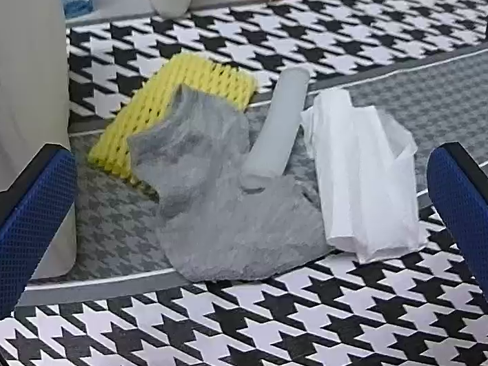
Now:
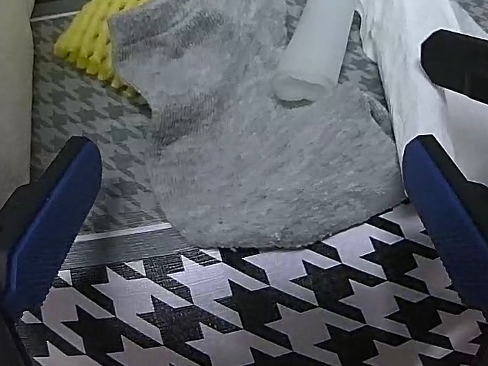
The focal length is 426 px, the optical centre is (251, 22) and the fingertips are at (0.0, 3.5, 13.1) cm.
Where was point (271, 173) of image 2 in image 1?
[237, 233]
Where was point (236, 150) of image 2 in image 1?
[215, 221]
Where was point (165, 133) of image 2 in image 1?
[168, 211]
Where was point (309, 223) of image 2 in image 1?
[263, 264]
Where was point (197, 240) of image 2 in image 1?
[190, 276]
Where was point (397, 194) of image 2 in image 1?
[325, 246]
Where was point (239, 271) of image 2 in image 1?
[219, 297]
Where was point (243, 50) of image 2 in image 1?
[219, 157]
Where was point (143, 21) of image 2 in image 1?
[151, 139]
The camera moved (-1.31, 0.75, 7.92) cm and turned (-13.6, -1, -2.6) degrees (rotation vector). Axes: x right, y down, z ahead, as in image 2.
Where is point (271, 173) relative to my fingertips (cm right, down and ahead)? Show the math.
Same point in image 1: (237, 233)
Lens distortion: too large to triangulate
Depth ≈ 12.5 cm
Right of the camera ≈ 0.6 cm
Down from the camera ≈ 4.6 cm
Offset = (right, down, depth) - fingertips = (0.6, 4.6, 12.5) - (0.0, 3.5, 13.1) = (0.6, 1.1, -0.6) cm
Between the fingers? yes
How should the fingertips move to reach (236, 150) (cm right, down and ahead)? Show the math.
Same point in image 1: (215, 221)
Lens distortion: too large to triangulate
Depth ≈ 13.6 cm
Right of the camera = (x - centre x) · depth / focal length = (236 - 251) · 13.6 / 426 = -0.5 cm
Down from the camera = (y - centre y) · depth / focal length = (150 - 22) · 13.6 / 426 = 4.1 cm
Offset = (right, down, depth) - fingertips = (-0.5, 4.1, 13.6) - (0.0, 3.5, 13.1) = (-0.5, 0.6, 0.5) cm
Between the fingers? yes
